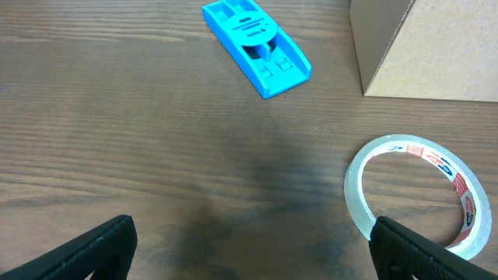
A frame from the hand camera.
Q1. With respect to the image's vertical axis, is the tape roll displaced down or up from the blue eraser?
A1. down

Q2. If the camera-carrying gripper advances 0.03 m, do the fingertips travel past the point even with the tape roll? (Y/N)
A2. N

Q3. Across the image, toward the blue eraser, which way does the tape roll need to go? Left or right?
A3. left

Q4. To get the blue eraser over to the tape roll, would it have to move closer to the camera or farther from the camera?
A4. closer

